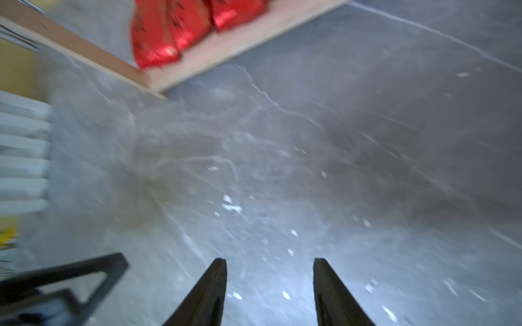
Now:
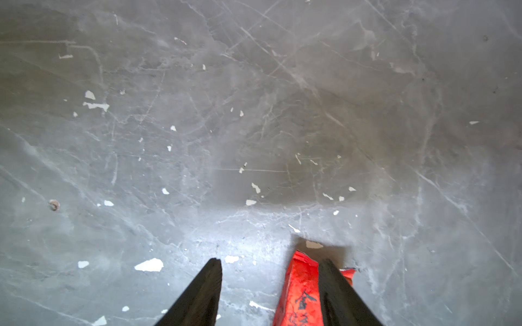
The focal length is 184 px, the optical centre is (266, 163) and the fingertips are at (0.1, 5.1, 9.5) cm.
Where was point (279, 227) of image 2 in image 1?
out of view
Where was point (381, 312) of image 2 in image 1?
out of view
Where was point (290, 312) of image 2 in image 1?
out of view
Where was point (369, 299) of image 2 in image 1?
out of view
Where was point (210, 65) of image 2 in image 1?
[330, 172]
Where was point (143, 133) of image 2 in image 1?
[268, 235]
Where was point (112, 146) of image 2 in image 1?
[242, 244]
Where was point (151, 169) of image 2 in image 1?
[273, 270]
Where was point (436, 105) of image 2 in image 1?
out of view
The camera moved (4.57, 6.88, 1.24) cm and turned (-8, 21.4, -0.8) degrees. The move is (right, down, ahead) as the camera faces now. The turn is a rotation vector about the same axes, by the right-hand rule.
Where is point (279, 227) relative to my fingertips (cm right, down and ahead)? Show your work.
In image 1: out of view, so can't triangulate
Depth: about 17.8 cm
Right of the camera: about 1.2 cm
Down from the camera: about 5.8 cm
Offset = (right, down, depth) - fingertips = (1.2, 5.8, 17.8) - (0.1, 5.1, 9.5) = (1.1, 0.7, 8.3) cm
Between the fingers? no
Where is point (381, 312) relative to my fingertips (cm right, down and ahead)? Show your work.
In image 1: out of view, so can't triangulate
Depth: about 18.1 cm
Right of the camera: about 11.4 cm
Down from the camera: about 13.7 cm
Offset = (right, down, depth) - fingertips = (11.4, 13.7, 18.1) - (0.1, 5.1, 9.5) = (11.3, 8.6, 8.6) cm
Between the fingers? no
